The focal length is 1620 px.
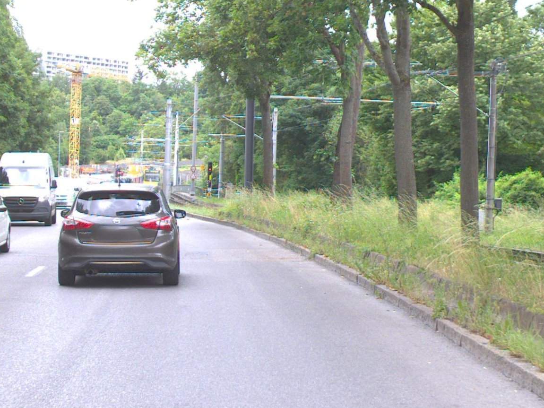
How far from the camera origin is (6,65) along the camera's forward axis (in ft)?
237

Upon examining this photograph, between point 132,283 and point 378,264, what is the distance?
384 centimetres

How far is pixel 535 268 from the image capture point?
15205mm

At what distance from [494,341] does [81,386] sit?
4089 mm

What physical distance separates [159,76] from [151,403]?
51133 millimetres

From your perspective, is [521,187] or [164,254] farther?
[521,187]

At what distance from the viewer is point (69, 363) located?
1348 cm

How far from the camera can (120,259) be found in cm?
2263

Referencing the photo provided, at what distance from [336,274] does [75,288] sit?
520 centimetres

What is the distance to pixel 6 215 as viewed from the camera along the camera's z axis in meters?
32.9

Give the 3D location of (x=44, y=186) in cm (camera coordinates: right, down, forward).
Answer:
(-790, -59, 5613)

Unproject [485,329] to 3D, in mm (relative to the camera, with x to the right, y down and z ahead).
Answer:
(1979, 1158, 15041)

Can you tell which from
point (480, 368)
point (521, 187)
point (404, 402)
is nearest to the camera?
point (404, 402)

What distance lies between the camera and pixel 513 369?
12.9 metres

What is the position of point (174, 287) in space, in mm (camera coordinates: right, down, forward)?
(-1394, 1186, 23176)

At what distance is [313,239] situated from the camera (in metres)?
36.7

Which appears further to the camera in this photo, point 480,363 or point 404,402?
point 480,363

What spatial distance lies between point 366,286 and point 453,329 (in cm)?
759

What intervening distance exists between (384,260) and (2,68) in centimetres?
4301

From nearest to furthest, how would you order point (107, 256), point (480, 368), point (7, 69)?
point (480, 368)
point (107, 256)
point (7, 69)

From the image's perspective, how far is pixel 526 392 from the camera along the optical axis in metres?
11.9

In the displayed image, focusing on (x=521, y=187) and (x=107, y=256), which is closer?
(x=107, y=256)

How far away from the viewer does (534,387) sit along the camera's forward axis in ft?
39.5
